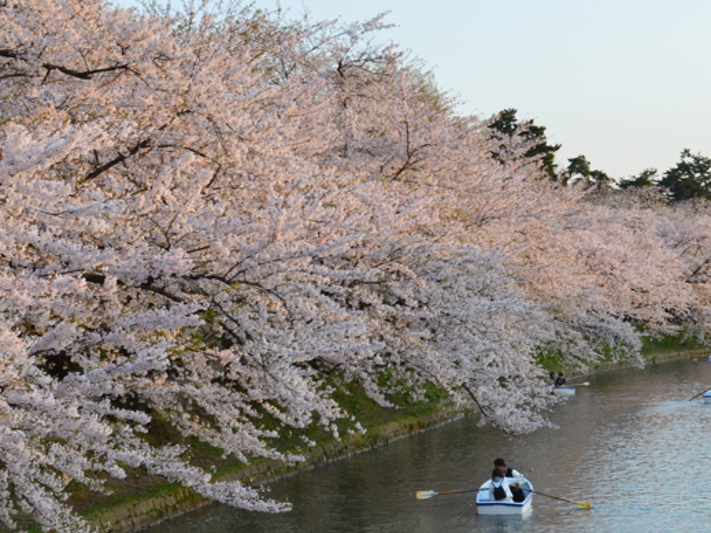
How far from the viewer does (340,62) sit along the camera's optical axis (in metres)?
34.9

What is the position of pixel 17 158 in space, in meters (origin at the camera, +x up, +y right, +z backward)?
(1.19, -3.72, -12.61)

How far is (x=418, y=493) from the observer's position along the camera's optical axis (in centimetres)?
2554

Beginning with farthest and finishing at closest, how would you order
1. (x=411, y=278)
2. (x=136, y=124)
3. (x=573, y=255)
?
(x=573, y=255) → (x=411, y=278) → (x=136, y=124)

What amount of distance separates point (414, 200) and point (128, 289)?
10.8 m

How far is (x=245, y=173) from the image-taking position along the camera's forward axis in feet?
67.0

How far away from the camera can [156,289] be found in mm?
17741

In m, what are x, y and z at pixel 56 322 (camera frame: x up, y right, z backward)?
(-0.79, -4.18, -15.98)

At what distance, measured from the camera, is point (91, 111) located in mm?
17986

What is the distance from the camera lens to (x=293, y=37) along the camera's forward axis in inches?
1289

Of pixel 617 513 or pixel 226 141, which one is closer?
pixel 226 141

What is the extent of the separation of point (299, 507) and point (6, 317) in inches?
457

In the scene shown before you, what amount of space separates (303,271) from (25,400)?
20.1 ft

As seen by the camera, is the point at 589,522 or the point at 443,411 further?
the point at 443,411

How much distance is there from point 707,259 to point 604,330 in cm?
2302

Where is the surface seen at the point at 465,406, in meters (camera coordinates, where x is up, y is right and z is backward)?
(-4.75, 3.73, -38.12)

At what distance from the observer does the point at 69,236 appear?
1723 cm

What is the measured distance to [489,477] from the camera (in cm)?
2821

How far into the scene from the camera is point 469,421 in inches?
1523

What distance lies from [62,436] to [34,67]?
22.3ft

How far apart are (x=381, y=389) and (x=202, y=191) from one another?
17.1 m

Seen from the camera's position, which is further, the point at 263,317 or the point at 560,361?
the point at 560,361

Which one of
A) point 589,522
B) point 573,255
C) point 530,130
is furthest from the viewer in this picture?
point 530,130
